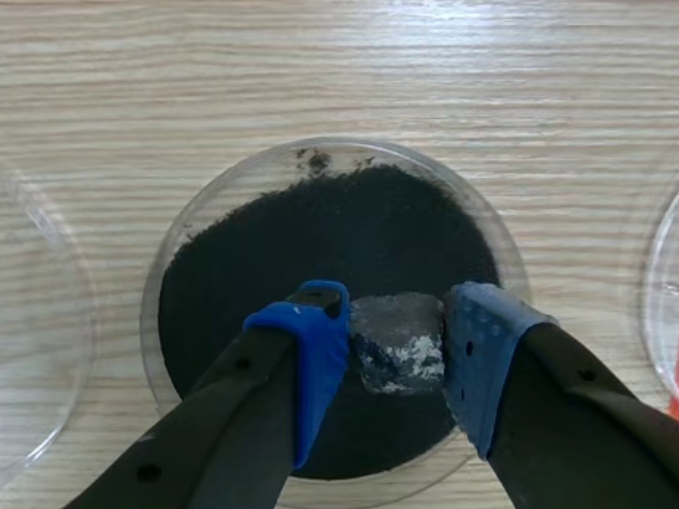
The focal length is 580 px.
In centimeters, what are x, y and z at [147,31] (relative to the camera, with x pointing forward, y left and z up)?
(13.2, 4.3, 5.0)

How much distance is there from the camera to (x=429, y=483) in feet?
0.513

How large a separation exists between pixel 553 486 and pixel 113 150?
0.381 ft

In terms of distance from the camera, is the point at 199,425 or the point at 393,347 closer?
the point at 199,425

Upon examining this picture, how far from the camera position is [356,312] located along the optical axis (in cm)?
13.9

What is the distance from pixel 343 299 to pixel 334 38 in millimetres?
59

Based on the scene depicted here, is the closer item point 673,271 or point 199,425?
point 199,425

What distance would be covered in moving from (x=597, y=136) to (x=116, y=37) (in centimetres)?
11.5

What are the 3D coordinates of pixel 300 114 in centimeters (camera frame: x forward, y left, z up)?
(13.8, 0.9, 3.3)

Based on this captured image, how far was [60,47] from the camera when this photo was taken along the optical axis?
0.429 ft

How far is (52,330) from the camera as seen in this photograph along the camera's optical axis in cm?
14.1

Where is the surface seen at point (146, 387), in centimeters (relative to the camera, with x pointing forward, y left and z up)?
(14.5, 5.0, -3.4)

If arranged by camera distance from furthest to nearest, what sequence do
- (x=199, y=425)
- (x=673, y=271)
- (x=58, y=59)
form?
(x=673, y=271)
(x=58, y=59)
(x=199, y=425)

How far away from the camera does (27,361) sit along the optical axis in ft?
0.464

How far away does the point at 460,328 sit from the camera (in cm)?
12.9

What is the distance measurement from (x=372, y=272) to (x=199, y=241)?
43 mm

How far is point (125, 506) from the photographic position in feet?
0.215

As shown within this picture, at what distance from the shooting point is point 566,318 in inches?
5.97

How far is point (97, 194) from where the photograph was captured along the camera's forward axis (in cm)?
13.7

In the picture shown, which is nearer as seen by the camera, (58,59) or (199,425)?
(199,425)

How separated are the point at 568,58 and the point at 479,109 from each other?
0.078ft

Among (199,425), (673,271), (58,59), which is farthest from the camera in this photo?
(673,271)

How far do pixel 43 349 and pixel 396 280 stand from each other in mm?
90
